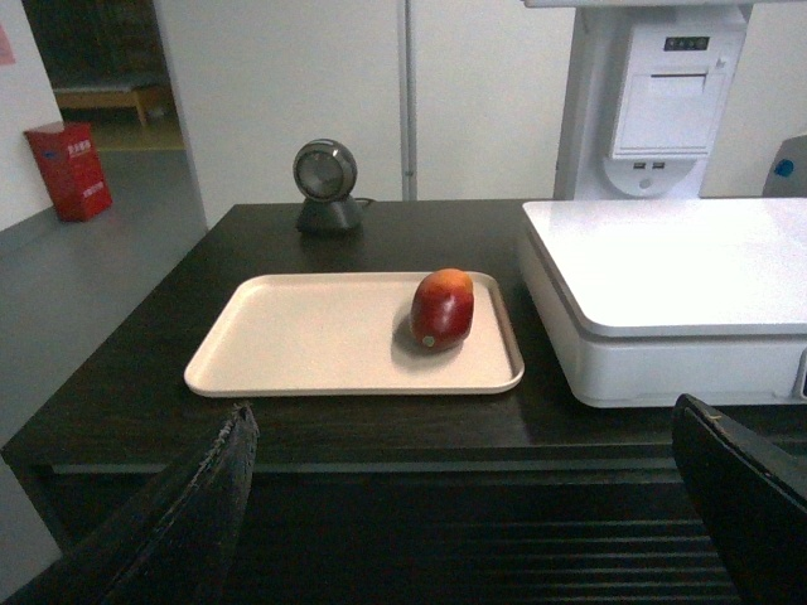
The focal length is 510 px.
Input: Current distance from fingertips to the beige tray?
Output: 431 millimetres
